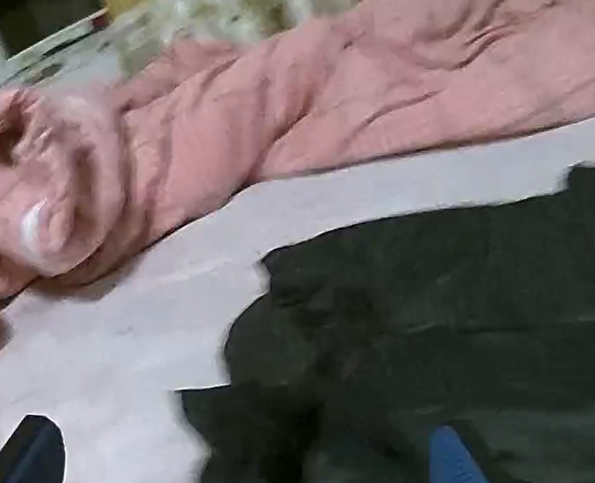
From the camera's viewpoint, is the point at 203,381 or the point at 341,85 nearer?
the point at 203,381

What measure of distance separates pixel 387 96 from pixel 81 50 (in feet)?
3.496

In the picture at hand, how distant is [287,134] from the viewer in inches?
26.74

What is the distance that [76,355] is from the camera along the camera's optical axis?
405 millimetres

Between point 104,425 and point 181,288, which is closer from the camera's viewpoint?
point 104,425

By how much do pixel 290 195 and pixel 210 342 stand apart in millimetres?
279

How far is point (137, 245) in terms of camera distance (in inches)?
23.17

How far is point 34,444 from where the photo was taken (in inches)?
3.53

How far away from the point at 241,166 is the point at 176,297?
9.81 inches

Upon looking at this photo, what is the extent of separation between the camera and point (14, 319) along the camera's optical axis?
20.56 inches

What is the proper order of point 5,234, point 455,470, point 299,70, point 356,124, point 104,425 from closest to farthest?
1. point 455,470
2. point 104,425
3. point 5,234
4. point 356,124
5. point 299,70

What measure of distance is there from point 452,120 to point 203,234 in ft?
0.977

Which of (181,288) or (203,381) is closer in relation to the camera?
(203,381)

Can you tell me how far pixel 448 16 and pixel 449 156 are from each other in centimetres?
31.0

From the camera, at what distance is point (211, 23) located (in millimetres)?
1151

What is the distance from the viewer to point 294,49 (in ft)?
2.344

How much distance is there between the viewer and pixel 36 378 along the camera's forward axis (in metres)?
0.384

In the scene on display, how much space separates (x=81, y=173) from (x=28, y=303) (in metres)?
0.167

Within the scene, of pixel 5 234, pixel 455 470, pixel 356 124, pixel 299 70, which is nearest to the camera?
pixel 455 470

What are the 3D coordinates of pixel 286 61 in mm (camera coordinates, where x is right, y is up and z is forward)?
(-11, 242, 702)

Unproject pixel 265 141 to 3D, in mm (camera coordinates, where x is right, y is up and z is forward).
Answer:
(-40, 126, 678)

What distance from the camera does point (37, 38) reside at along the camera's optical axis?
4.865 feet

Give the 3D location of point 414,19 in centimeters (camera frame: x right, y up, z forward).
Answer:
(17.6, 32.5, 73.7)
